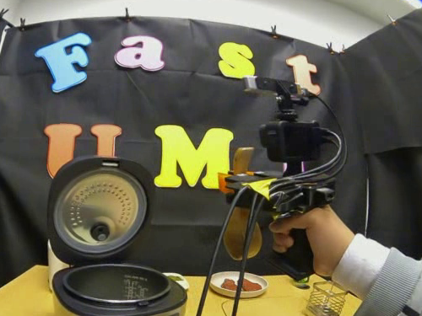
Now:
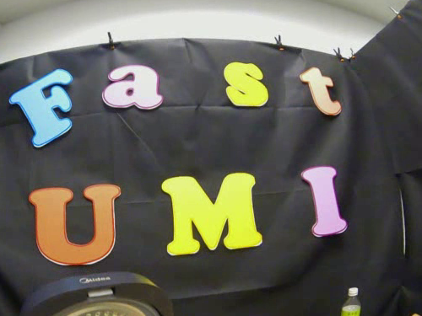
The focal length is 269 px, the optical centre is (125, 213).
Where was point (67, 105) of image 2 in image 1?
[84, 62]
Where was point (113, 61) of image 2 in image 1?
[127, 31]
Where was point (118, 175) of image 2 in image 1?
[121, 119]
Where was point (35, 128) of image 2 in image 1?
[55, 77]
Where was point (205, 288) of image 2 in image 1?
[183, 219]
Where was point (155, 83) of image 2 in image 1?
[160, 51]
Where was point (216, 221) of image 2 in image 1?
[197, 163]
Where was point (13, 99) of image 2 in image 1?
[38, 53]
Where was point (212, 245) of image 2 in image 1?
[191, 183]
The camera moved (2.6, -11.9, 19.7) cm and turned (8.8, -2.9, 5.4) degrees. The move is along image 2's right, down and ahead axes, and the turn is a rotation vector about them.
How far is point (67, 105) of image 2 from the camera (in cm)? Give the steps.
Match in image 1: (84, 62)
Lens distortion: too large to triangulate
Depth ≈ 86.8 cm
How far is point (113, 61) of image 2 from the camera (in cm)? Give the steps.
Match in image 1: (127, 31)
Lens distortion: too large to triangulate
Depth ≈ 88.4 cm
